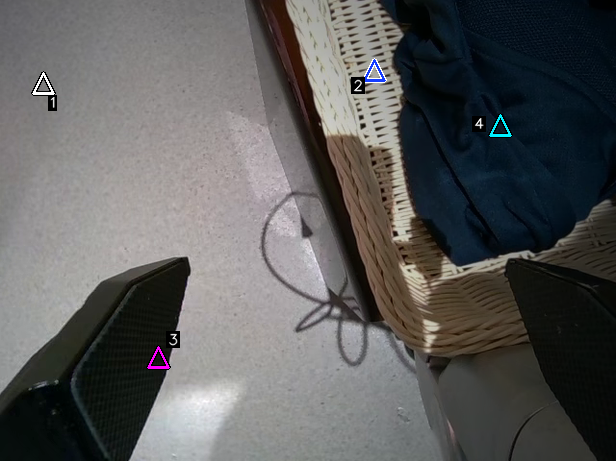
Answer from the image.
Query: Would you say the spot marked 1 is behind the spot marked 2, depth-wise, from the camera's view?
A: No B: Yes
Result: B
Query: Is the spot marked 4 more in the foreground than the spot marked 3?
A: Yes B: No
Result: B
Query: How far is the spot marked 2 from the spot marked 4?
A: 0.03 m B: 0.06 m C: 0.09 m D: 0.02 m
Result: C
